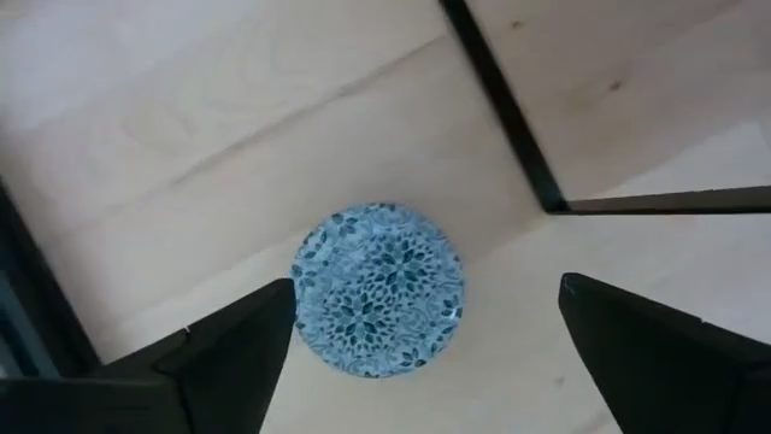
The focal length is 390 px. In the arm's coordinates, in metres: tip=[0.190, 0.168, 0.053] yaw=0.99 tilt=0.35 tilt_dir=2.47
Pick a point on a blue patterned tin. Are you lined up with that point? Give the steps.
Blue patterned tin: pixel (376, 289)
Going straight down, the gripper lands at: (414, 273)
Gap right in the picture ≈ -0.014 m
Gap up in the picture ≈ -0.006 m
Picture right, in the arm's axes = (cos(yaw), sin(yaw)) = (cos(0.99), sin(0.99)) = (0.549, 0.836)
Picture up, in the arm's axes = (-sin(yaw), cos(yaw)) = (-0.836, 0.549)
Move = gap right × picture right + gap up × picture up = -0.014 × (0.549, 0.836) + (-0.006) × (-0.836, 0.549) = (-0.003, -0.015) m
New position = tip + move = (0.190, 0.168) + (-0.003, -0.015) = (0.187, 0.153) m
Length of the move = √((-0.003)² + (-0.015)²) = 0.015 m
Lined up (within 0.02 m)? 0.015 < 0.02, so yes
